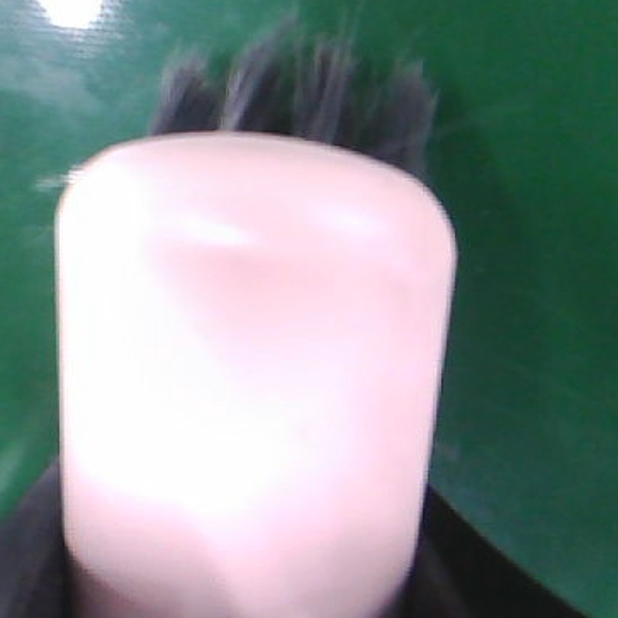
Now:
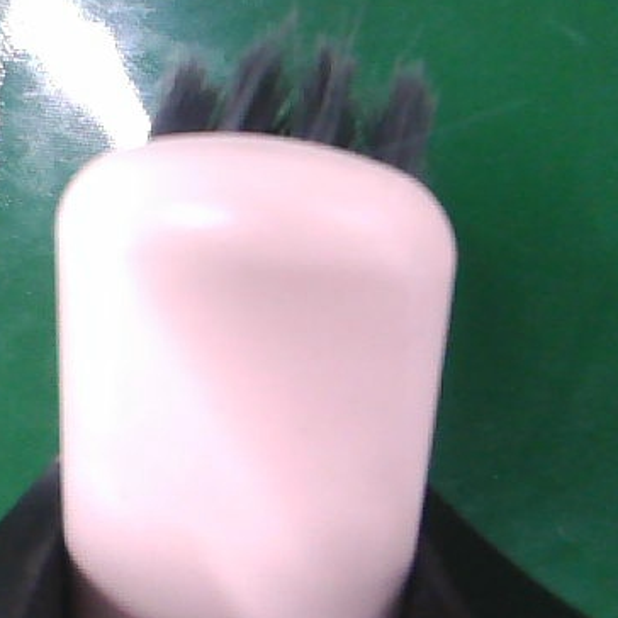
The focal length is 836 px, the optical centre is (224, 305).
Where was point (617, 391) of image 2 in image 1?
out of view
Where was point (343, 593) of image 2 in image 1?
moved
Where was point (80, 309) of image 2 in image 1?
moved
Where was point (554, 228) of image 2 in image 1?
[613, 358]
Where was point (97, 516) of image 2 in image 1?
moved
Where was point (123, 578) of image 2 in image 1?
moved
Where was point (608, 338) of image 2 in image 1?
out of view
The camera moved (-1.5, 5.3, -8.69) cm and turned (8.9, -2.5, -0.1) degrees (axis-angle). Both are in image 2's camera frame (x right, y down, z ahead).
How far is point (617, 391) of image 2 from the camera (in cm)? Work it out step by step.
Match in image 1: out of view, so can't triangulate
Depth ≈ 23.6 cm
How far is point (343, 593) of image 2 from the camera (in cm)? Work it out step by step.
Match in image 1: it moved, so can't triangulate
Depth ≈ 8.8 cm
